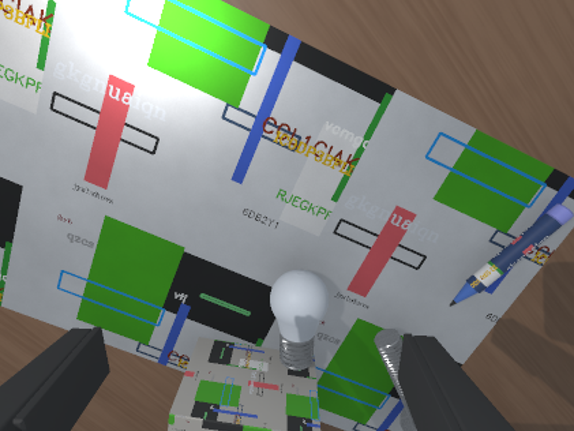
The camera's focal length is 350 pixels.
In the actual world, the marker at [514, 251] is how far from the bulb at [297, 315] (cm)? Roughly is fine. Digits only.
16
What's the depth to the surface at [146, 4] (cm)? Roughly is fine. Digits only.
21
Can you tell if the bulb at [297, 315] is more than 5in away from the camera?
Yes.
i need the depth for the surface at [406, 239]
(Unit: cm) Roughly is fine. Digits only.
26
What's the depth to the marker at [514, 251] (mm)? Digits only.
245
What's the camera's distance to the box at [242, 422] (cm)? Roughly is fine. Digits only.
22
